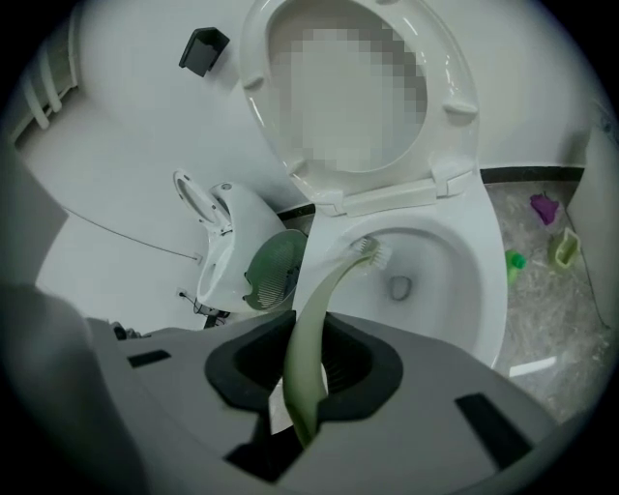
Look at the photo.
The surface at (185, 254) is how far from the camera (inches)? Around 42.0 in.
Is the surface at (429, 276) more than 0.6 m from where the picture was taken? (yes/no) No.
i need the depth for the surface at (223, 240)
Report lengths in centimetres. I'd estimate 83.9 cm.
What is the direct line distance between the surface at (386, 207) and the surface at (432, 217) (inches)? Around 3.4 in, point to point.
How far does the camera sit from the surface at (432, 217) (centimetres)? The surface at (432, 217) sits about 20.6 cm away.
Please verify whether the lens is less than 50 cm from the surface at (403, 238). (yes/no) Yes.
